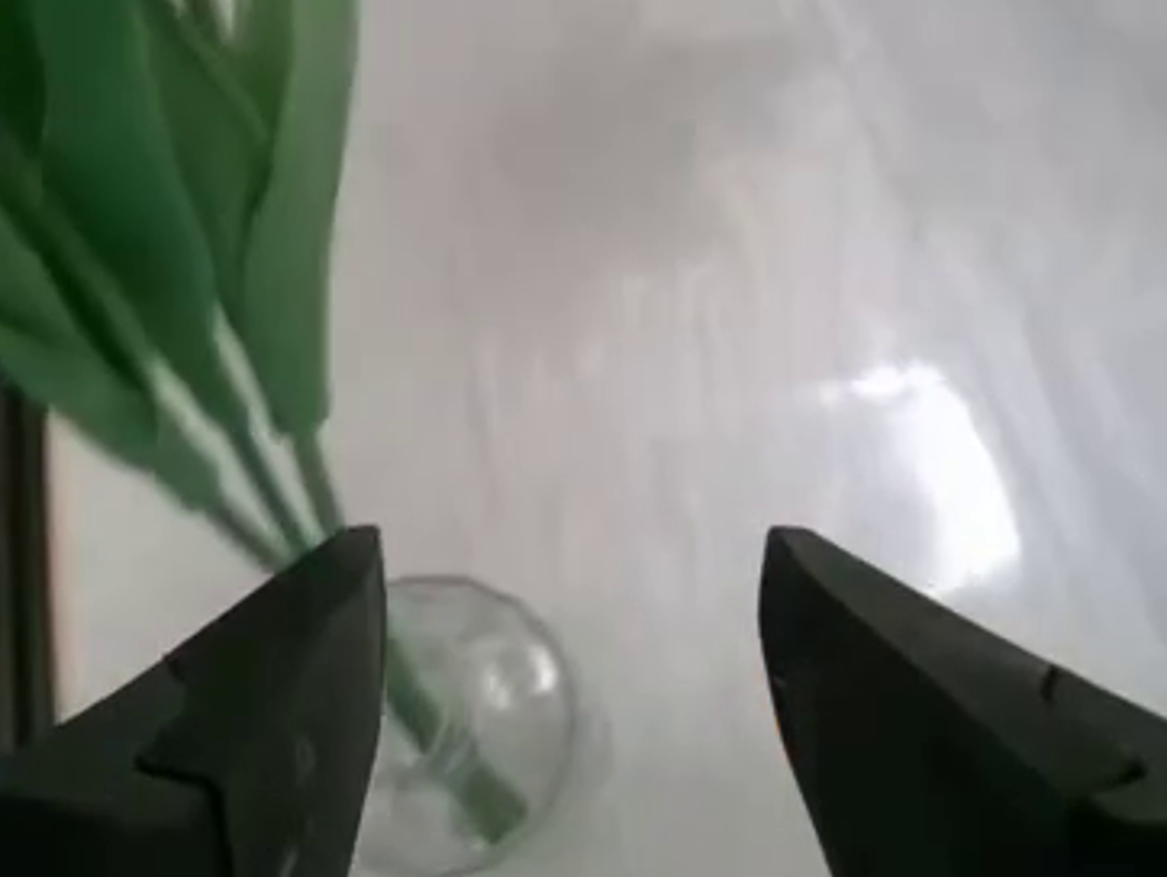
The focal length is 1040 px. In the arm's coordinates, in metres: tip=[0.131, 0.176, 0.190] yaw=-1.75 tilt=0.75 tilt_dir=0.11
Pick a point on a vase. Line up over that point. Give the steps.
Vase: pixel (481, 688)
Spot straight below the gripper: (704, 711)
Gap right in the image ≈ -0.064 m
Gap up in the image ≈ 0.008 m
Image right, in the arm's axes = (cos(yaw), sin(yaw)) = (cos(-1.75), sin(-1.75)) = (-0.178, -0.984)
Image up, in the arm's axes = (-sin(yaw), cos(yaw)) = (0.984, -0.178)
Move = gap right × image right + gap up × image up = -0.064 × (-0.178, -0.984) + 0.008 × (0.984, -0.178) = (0.019, 0.062) m
Target = tip + move = (0.131, 0.176) + (0.019, 0.062) = (0.150, 0.238) m
Length of the move = √(0.019² + 0.062²) = 0.065 m
Lined up to begin with (within 0.02 m)? 0.065 ≥ 0.02, so no
